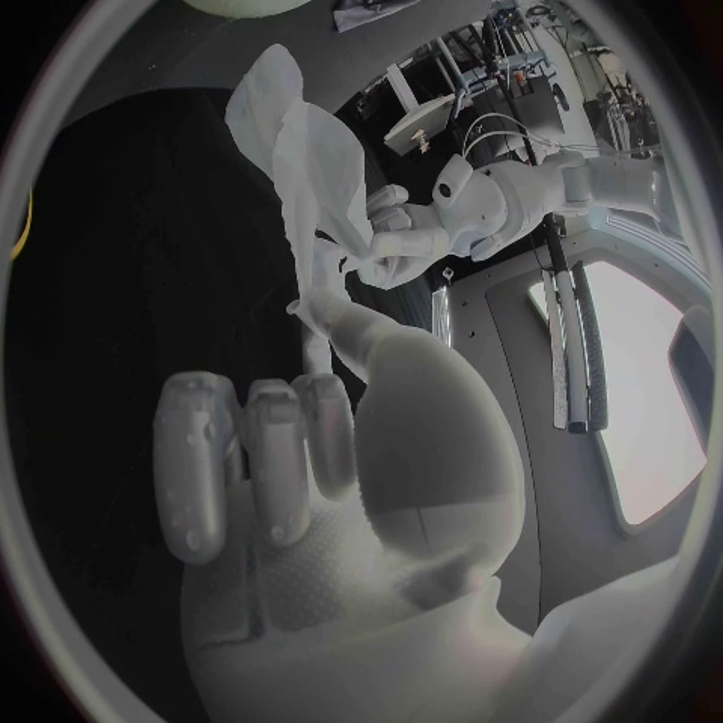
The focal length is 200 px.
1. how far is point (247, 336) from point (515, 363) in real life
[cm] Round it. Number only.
191
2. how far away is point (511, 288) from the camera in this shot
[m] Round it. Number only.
1.89
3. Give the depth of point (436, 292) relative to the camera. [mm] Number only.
2789
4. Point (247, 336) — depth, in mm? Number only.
481
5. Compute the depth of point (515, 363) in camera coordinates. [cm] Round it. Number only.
143
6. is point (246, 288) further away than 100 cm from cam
Nope.
